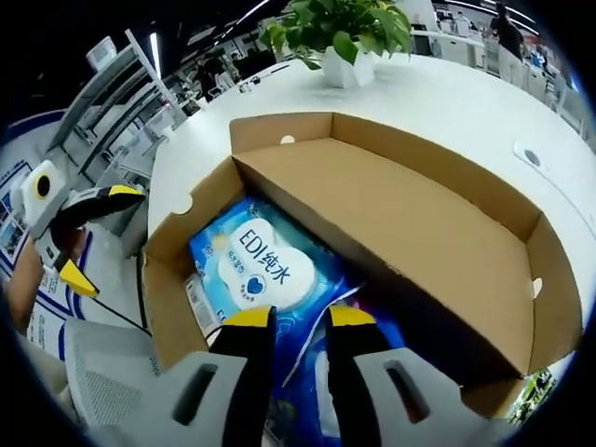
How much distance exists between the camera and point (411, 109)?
281 mm

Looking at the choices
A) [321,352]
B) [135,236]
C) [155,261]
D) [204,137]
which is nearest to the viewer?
[321,352]

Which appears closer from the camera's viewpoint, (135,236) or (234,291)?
(234,291)

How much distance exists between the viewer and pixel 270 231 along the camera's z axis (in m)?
0.18

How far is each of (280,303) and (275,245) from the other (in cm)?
5.3

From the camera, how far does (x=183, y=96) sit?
390.7cm

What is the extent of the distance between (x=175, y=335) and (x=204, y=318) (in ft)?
0.13

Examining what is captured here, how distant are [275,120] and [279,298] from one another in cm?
18.9

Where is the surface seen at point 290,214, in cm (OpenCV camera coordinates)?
(-0.8, -0.5, 17.1)

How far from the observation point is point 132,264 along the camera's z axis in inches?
62.29

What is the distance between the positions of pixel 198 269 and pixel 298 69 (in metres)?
1.00

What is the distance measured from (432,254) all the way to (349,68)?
480 millimetres

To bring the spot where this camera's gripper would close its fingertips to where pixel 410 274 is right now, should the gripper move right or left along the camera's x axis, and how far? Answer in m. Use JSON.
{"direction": "right", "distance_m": 0.037}

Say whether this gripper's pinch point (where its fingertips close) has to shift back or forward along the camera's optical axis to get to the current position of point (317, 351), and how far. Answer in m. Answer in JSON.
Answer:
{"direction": "back", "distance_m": 0.024}

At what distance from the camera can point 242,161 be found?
175 mm

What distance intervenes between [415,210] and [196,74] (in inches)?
249.59

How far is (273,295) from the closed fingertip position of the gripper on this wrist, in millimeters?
34

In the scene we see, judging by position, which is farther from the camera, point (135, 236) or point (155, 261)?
point (135, 236)

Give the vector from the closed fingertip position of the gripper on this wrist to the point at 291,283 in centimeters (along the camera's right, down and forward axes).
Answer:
(-1.7, -0.8, 1.4)

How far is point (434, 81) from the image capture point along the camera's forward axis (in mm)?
328

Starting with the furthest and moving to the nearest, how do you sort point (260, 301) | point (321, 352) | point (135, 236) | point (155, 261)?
point (135, 236), point (155, 261), point (260, 301), point (321, 352)

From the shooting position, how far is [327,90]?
1.460 feet

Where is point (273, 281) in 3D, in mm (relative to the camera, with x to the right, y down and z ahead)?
(-20, 48, 148)

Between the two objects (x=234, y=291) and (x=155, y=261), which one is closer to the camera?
(x=234, y=291)

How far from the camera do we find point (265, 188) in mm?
171

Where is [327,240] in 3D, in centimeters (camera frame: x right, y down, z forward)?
(1.9, 1.4, 13.0)

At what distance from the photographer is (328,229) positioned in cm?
11.3
